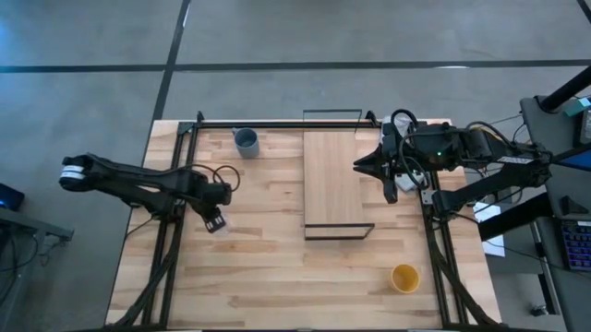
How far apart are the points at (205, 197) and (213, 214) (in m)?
0.125
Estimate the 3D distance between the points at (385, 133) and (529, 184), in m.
0.373
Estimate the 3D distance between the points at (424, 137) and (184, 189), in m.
0.562
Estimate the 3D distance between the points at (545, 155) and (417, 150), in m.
0.279
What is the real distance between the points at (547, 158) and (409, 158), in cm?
30.0
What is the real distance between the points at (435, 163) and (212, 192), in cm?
54.8
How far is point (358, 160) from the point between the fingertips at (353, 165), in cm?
1.8
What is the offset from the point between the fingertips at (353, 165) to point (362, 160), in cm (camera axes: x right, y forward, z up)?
1.9, -1.1, 1.1
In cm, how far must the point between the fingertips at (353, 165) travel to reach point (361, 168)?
2.9
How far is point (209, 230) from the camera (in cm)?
86.4
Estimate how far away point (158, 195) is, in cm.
90.1
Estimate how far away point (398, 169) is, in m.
0.632
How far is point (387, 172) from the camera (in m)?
0.641
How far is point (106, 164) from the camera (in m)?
0.691
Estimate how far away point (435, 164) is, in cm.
59.8
